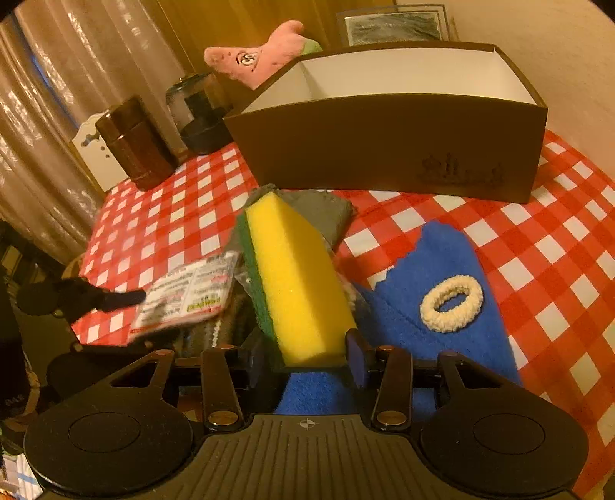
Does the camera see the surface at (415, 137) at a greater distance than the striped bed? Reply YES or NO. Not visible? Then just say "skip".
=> skip
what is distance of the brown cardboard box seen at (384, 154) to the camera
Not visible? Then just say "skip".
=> 0.268 m
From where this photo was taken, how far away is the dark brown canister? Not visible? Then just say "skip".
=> 0.450 m
